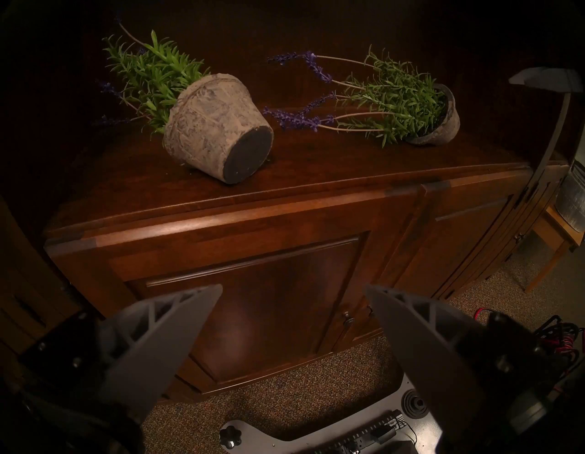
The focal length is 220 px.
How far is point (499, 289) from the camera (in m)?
1.03
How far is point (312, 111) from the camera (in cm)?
42.5
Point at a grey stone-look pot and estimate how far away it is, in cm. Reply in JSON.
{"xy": [216, 131], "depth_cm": 16.9}
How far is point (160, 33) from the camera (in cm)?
27.7
